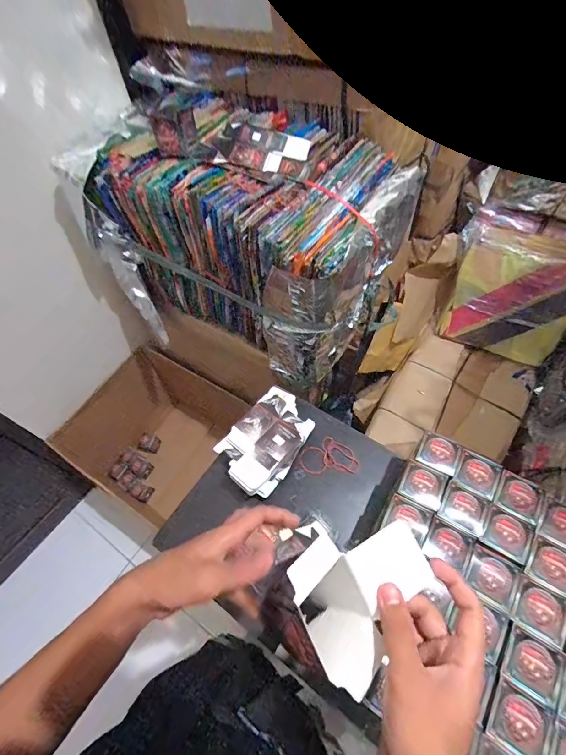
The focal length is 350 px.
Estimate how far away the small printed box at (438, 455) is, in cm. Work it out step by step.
Edge pixels: (419, 445), (458, 462)
Real size ≈ 6.7 cm
Size in pixels = √((458 − 419)² + (462 − 445)²) = 43 px
Distance = focal length × real size ÷ size in pixels = 350 × 6.7 ÷ 43 = 54.5 cm
